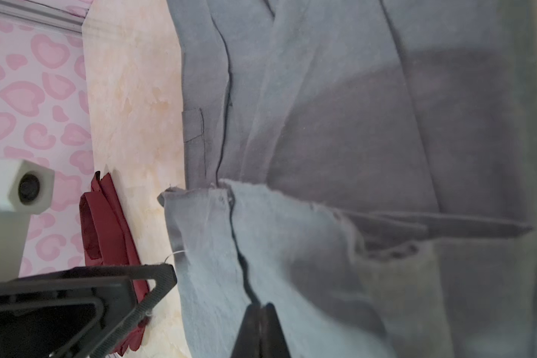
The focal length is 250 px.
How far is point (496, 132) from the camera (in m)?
0.088
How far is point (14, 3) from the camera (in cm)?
53.6
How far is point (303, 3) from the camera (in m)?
0.129
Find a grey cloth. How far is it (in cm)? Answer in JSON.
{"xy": [352, 82], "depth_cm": 11.5}
